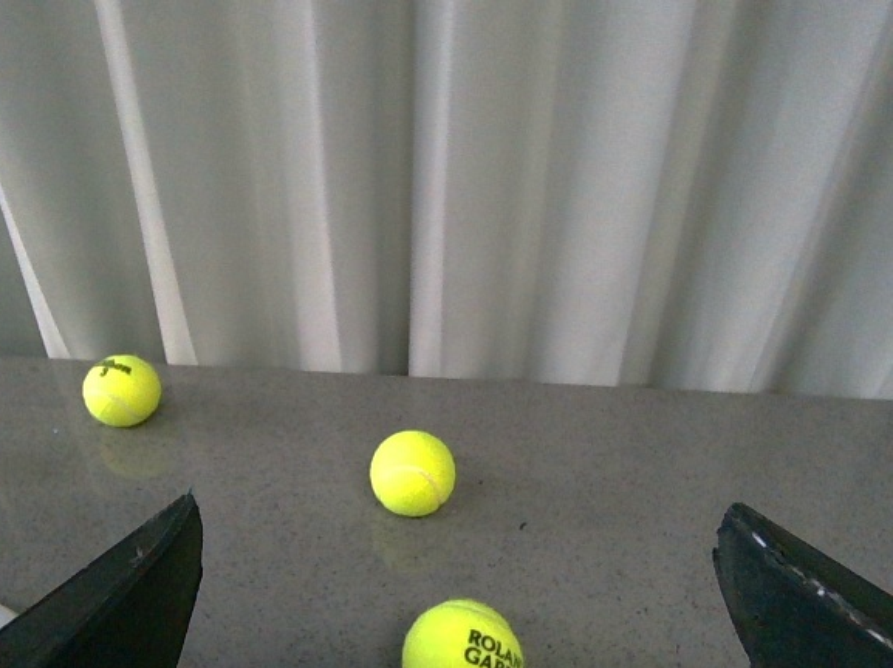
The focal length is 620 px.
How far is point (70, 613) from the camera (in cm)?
7.1
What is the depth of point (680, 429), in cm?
60.6
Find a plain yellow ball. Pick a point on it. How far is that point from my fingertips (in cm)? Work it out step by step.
Where the fingertips would meet: at (446, 516), depth ~ 10.0 cm
Plain yellow ball: at (121, 390), depth ~ 56.6 cm
Ahead = object depth - fingertip depth = 56.6 - 10.0 = 46.6 cm
Right of the fingertips ~ -26.3 cm
Down from the fingertips ~ -1.1 cm
Straight-line distance = sqrt(ahead**2 + right**2 + down**2) = sqrt(46.6**2 + (-26.3)**2 + (-1.1)**2) = 53.5 cm
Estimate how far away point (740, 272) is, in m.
0.61
